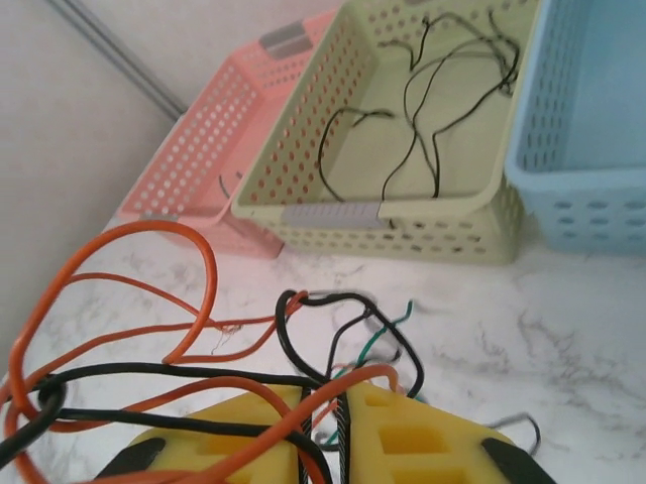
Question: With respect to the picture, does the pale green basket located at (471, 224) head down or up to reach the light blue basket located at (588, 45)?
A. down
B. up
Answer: B

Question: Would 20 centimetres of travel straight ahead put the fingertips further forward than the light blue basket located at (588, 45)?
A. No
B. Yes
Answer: A

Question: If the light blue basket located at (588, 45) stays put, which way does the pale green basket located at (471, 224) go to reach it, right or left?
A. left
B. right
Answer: B

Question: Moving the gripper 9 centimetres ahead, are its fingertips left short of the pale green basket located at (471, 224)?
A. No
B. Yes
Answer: B

